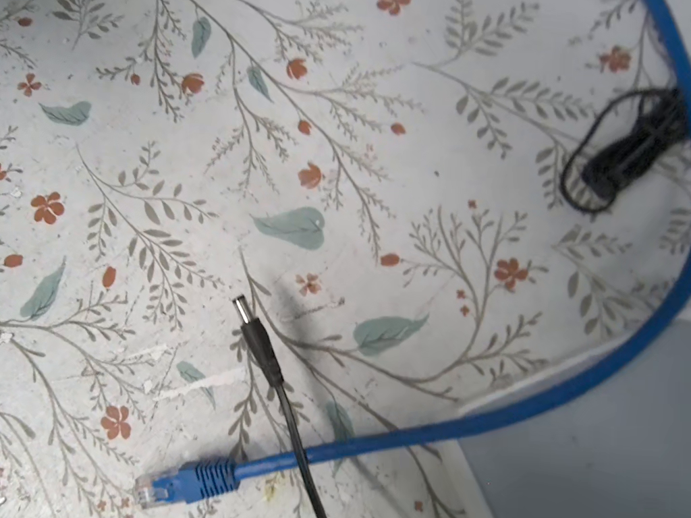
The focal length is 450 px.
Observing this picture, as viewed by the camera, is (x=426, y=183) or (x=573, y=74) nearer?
(x=426, y=183)

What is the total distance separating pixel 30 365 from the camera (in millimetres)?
178

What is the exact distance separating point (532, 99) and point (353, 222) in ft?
0.336

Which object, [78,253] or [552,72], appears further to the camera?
[552,72]

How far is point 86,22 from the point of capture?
9.19 inches

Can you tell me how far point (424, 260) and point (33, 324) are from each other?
7.11 inches

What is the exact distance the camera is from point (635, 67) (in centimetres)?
25.6

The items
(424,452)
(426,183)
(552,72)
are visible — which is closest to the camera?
(424,452)

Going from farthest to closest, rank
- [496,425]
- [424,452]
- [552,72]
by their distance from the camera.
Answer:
1. [552,72]
2. [424,452]
3. [496,425]

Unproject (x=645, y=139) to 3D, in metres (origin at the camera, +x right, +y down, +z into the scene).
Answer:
(0.124, -0.046, 0.233)

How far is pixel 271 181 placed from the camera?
0.716 ft

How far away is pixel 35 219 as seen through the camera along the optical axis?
7.80 inches

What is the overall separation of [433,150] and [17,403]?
0.721 ft

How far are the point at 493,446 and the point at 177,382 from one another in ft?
0.414

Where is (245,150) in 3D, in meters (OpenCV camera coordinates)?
(-0.050, -0.049, 0.221)

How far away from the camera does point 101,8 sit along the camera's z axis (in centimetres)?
23.7

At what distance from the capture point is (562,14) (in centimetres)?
26.2

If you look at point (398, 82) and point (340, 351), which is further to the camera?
point (398, 82)

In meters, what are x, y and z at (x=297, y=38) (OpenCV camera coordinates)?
(-0.027, -0.105, 0.243)

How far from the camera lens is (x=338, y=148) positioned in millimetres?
227

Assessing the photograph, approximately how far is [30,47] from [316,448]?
243 mm

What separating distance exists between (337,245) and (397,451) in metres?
0.087

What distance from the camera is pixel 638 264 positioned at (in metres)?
0.226
